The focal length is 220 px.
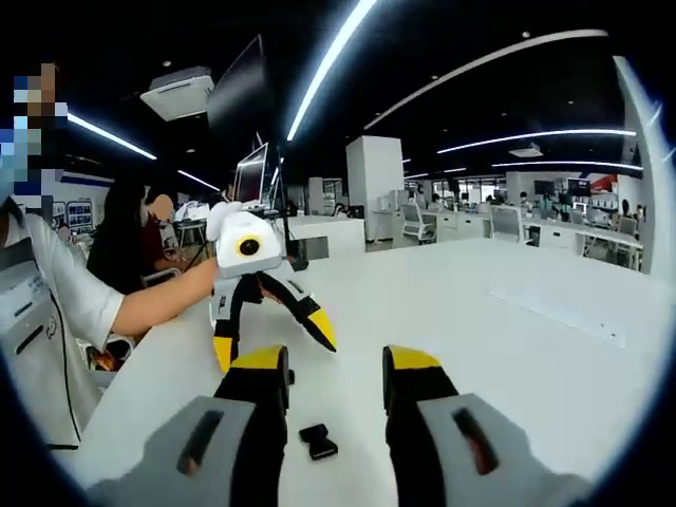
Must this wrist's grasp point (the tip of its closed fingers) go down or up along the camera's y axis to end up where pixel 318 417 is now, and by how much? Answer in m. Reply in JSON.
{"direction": "down", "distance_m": 0.079}

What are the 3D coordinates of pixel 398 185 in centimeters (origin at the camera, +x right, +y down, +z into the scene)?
(155.0, -168.9, 526.3)

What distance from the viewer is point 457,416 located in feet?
0.152

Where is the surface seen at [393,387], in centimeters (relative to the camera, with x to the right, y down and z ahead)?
(2.2, 5.2, 7.3)

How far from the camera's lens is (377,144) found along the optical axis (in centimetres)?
513.7

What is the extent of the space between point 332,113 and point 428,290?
4.489 m

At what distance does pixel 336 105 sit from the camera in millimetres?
3435

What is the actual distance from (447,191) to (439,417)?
571.6 centimetres

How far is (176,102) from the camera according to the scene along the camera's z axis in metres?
1.827

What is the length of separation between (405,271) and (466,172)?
5.519 m

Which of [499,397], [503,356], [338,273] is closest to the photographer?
[499,397]

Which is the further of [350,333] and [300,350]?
[350,333]

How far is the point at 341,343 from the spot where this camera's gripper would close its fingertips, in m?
0.136

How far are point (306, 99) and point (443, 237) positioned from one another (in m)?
2.952

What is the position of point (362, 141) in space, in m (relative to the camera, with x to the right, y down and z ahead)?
(0.648, -2.799, 5.060)

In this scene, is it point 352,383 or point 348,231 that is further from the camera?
point 348,231

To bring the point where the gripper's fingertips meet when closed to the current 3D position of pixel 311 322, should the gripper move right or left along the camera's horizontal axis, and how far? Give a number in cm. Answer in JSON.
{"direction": "left", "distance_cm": 3.9}

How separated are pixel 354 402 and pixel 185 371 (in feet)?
0.624

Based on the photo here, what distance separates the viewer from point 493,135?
348.7 centimetres

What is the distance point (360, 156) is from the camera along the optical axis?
17.146ft

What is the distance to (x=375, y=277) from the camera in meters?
0.489

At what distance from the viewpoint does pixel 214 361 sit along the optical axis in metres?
0.211

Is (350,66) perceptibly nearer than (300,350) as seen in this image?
No

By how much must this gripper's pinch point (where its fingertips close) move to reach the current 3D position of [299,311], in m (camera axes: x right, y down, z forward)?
(-0.053, 0.009, 0.110)

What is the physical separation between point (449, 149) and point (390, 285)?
5.605m

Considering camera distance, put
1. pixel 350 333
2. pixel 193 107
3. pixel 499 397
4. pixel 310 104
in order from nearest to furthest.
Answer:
pixel 499 397, pixel 350 333, pixel 193 107, pixel 310 104

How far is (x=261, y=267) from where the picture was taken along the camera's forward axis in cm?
25.2
